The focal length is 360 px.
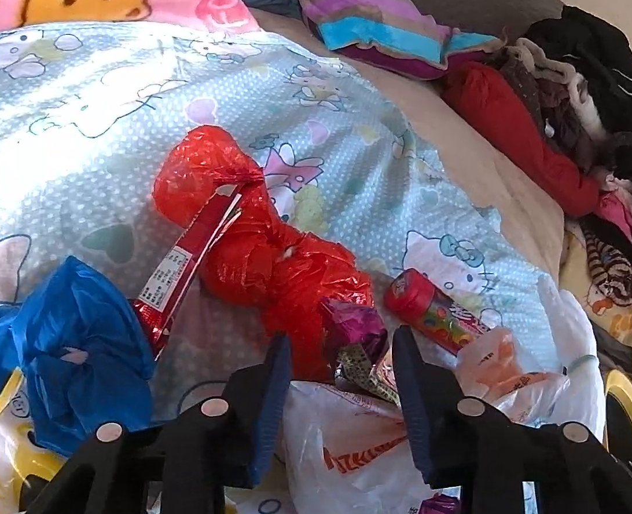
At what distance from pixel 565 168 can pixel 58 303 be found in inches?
38.53

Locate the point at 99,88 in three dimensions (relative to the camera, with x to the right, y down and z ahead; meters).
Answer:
(-0.173, -0.131, 0.220)

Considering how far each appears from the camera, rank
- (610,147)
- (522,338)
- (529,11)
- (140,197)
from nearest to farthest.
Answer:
1. (140,197)
2. (522,338)
3. (610,147)
4. (529,11)

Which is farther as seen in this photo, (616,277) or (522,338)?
(616,277)

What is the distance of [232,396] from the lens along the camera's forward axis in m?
0.085

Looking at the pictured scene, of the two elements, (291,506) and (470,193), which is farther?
(470,193)

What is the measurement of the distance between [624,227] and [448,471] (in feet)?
3.394

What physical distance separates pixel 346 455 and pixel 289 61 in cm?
42.6

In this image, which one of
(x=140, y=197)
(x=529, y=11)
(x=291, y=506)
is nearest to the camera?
(x=291, y=506)

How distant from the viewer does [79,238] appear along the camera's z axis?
0.154m

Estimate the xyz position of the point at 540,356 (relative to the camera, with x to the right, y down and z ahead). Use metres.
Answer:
(0.209, 0.093, 0.276)

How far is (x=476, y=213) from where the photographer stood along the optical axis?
0.368 meters

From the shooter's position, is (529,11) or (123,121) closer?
(123,121)

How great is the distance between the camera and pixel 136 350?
0.400 feet

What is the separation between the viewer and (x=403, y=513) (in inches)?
4.21

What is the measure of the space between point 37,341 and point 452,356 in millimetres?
235

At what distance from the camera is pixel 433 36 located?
2.211ft

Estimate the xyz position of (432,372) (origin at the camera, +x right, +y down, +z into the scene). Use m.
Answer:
(0.033, 0.033, 0.094)

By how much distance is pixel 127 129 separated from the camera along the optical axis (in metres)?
0.202

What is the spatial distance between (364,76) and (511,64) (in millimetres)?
447

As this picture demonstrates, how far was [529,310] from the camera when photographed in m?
0.305

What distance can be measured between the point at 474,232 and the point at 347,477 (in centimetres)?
29.5

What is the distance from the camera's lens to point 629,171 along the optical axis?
64.7cm
